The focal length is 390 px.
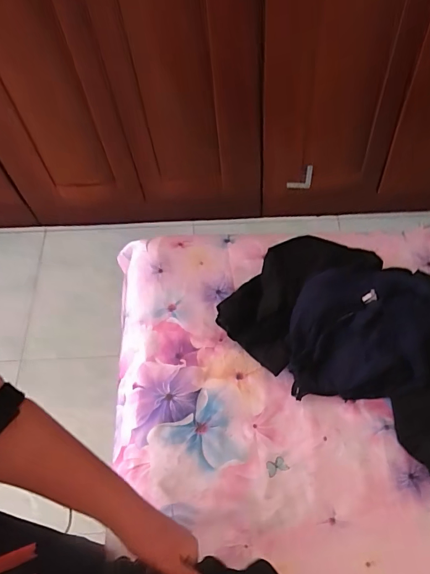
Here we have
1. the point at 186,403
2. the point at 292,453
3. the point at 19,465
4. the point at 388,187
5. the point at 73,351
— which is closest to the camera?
the point at 19,465

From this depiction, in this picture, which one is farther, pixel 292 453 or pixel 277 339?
pixel 277 339

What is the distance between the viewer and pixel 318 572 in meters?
0.506

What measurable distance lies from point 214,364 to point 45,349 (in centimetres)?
85.5

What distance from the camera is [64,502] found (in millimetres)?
348

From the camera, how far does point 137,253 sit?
0.983 m

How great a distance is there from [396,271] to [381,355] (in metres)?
0.240

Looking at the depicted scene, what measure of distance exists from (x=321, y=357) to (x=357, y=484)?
23.3cm

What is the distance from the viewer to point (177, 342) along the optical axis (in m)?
0.802

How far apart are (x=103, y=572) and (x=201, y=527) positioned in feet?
0.550

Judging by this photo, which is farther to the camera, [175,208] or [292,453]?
[175,208]

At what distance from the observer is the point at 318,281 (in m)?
0.779

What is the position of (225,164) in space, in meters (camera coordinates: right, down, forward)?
(0.063, -0.415, 1.756)

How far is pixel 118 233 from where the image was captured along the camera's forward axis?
1.725 m

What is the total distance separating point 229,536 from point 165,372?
331 millimetres

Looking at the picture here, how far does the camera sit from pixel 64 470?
351 mm

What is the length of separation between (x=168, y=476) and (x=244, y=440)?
0.147 meters

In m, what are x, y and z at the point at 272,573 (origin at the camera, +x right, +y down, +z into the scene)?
(0.063, 0.321, 0.366)

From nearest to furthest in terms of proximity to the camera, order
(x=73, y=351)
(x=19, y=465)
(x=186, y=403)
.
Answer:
(x=19, y=465) → (x=186, y=403) → (x=73, y=351)

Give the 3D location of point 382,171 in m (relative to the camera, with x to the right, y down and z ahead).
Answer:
(0.669, -0.402, 1.687)

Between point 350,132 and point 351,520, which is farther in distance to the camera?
point 350,132

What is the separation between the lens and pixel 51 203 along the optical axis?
5.557 ft
